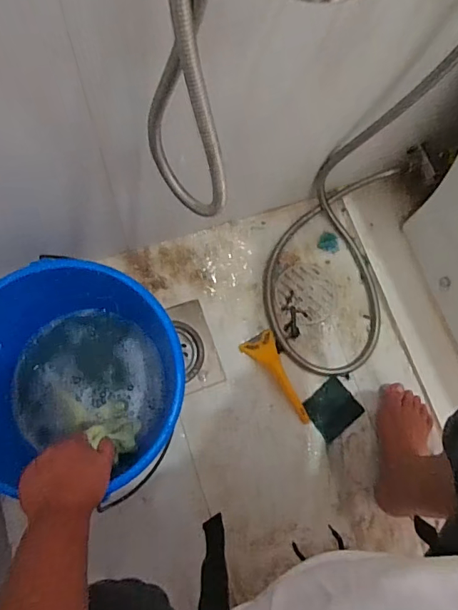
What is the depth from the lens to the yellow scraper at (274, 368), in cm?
75.0
